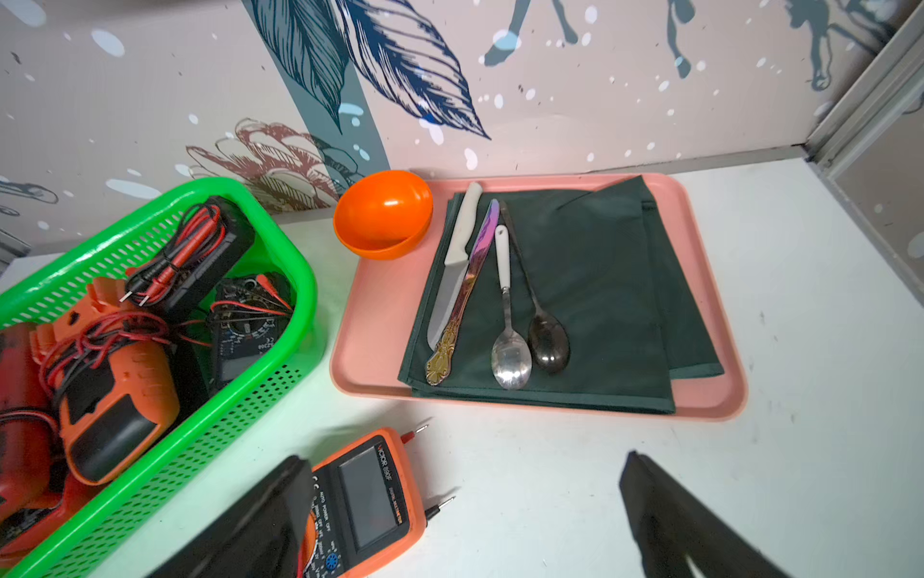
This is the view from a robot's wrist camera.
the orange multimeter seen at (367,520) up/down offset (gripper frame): down by 16.0 centimeters
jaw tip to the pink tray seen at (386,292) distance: 29.3 centimeters
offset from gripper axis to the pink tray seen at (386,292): left by 9.1 centimeters; down by 8.4 centimeters
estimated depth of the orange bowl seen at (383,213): 39.0 centimeters
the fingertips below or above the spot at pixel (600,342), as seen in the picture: below
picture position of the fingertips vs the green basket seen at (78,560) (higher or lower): higher
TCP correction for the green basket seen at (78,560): left by 28.3 centimeters; down by 18.6 centimeters
